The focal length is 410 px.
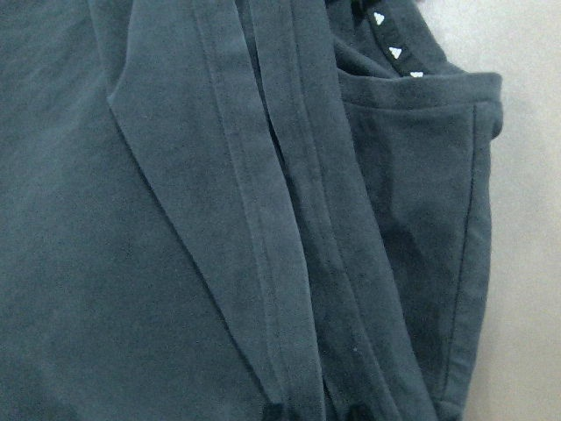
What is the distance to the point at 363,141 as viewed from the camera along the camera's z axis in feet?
0.608

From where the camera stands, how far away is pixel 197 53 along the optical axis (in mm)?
192

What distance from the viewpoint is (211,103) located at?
0.186 metres

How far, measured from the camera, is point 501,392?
16.4cm

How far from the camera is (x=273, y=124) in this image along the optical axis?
176 mm

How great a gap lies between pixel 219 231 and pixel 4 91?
0.169 metres

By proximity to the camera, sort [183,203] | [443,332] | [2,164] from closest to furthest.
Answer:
1. [443,332]
2. [183,203]
3. [2,164]

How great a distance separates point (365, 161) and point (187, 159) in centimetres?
8.2

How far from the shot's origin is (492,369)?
0.167 m

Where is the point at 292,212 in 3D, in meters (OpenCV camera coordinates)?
(0.004, 0.001, 0.168)

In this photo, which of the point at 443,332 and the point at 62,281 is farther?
the point at 62,281

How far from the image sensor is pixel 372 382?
0.153 meters

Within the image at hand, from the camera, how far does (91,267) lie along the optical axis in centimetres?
18.9

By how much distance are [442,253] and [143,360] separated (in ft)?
0.441

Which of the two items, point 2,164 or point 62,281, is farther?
point 2,164

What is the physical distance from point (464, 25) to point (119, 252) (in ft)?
0.667

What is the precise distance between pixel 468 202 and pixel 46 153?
211 mm

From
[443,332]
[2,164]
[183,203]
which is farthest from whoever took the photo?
[2,164]

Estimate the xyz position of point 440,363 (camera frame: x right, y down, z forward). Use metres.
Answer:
(0.063, 0.061, 0.161)

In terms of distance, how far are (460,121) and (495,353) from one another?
9.8 centimetres

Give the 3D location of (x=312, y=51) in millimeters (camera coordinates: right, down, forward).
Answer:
(13, -69, 177)

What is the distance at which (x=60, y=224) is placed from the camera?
0.652 ft
